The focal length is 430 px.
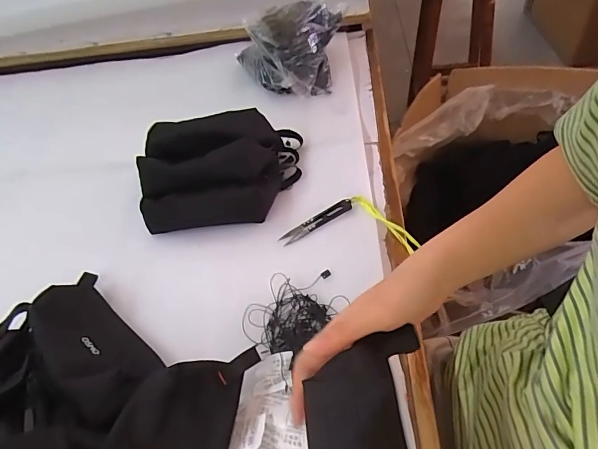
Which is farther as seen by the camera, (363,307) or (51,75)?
(51,75)

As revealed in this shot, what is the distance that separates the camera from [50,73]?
87.1cm

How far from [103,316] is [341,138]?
1.317ft

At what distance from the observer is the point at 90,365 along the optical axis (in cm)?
40.8

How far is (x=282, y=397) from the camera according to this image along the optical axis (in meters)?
0.410

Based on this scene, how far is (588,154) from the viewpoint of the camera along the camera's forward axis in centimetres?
32.4

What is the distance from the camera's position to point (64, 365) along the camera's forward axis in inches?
15.54

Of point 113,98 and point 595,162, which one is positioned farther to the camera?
point 113,98

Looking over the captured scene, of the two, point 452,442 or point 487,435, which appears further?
point 452,442

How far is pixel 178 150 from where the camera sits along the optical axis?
574mm

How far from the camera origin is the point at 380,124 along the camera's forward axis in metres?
0.659

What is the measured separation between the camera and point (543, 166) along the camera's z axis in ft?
1.284

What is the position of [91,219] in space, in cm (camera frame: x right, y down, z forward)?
(-34.1, -0.8, 71.7)

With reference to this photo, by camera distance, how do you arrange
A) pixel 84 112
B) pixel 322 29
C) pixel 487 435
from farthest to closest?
pixel 84 112 > pixel 322 29 > pixel 487 435

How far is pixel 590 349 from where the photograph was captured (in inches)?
11.58

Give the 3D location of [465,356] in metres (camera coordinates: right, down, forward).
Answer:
(0.178, 0.141, 0.454)

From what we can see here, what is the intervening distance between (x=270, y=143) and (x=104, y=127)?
1.458ft

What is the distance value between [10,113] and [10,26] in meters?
0.179

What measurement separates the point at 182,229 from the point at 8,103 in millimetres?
554

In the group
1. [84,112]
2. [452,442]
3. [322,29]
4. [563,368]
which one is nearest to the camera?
[563,368]

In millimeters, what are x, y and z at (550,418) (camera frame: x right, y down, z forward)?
(177, 137, 298)

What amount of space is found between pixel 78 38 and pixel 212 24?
278 millimetres

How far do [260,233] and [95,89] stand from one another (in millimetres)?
544
